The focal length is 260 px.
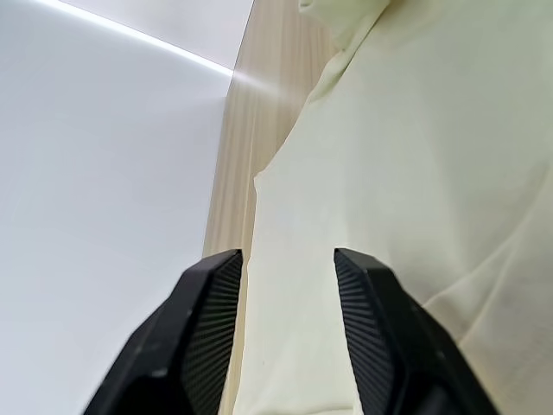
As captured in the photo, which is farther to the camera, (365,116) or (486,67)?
(365,116)

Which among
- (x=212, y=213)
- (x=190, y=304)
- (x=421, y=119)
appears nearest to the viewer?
(x=190, y=304)

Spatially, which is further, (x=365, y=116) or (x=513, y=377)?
(x=365, y=116)

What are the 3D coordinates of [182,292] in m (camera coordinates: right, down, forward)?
(-0.025, 0.017, 0.066)

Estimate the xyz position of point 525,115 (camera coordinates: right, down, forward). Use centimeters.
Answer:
(9.9, -4.4, 10.4)

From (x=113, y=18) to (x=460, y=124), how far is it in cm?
99.0

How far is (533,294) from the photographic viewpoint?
0.298ft

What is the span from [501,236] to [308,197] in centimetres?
15.9

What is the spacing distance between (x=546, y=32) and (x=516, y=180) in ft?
0.203

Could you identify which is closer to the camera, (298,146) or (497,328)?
(497,328)

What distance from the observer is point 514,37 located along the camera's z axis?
0.368ft

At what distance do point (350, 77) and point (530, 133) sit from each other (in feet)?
0.504

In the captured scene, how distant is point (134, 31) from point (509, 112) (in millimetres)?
1003

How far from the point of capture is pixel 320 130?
250 millimetres

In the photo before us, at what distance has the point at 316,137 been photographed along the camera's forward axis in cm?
25.3

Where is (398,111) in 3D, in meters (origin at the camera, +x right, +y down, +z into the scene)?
(0.075, -0.072, 0.166)

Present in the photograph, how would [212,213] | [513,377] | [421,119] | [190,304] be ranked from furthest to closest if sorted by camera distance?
1. [212,213]
2. [421,119]
3. [513,377]
4. [190,304]

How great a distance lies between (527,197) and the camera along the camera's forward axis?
99 millimetres

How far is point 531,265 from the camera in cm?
9.3

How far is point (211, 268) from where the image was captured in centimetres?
7.5

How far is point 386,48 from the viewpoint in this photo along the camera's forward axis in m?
0.187

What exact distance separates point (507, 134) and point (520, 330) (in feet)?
0.256

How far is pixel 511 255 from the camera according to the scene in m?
0.099
